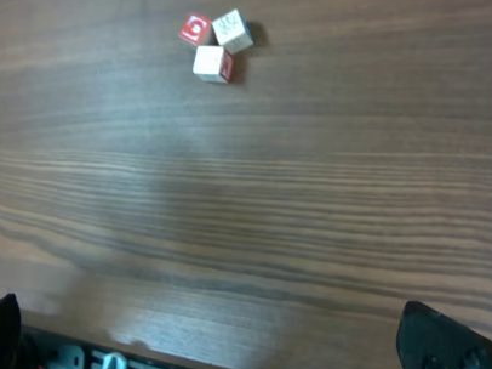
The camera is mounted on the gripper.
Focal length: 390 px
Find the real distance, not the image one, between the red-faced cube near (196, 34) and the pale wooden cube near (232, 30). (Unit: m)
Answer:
~0.041m
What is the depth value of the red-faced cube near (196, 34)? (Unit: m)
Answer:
~0.423m
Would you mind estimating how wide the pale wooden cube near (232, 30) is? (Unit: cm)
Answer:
~3.3cm
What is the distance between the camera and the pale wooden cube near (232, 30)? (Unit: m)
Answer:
~0.406m
